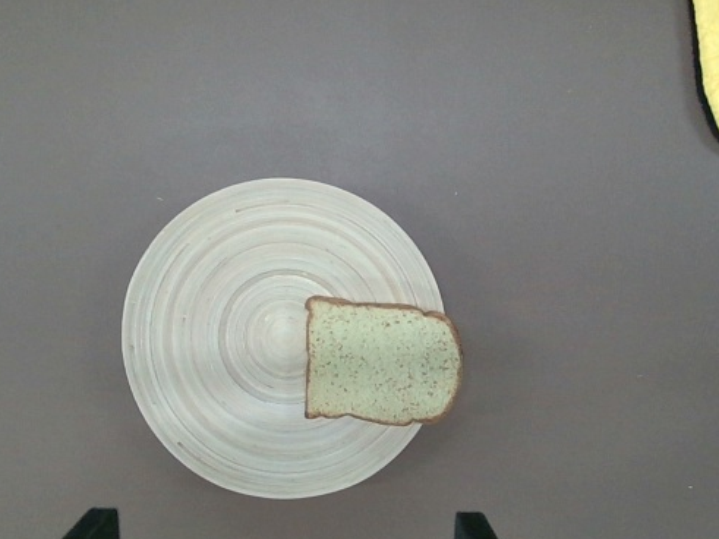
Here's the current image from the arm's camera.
**For my lab report, what is the width of the bread?**
approx. 14.1 cm

**What's the depth to the bread?**
approx. 51.3 cm

**distance camera the plate**
approx. 55.2 cm

